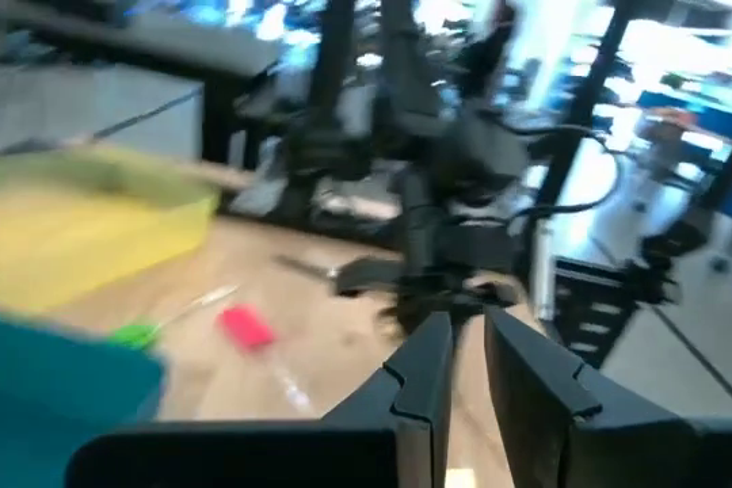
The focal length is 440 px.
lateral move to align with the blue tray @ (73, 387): Left by 0.265 metres.
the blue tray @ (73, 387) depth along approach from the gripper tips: 0.166 metres.
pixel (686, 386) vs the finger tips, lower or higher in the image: Lower.
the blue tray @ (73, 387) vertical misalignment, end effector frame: Down by 0.148 metres.
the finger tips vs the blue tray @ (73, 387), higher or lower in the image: Higher.
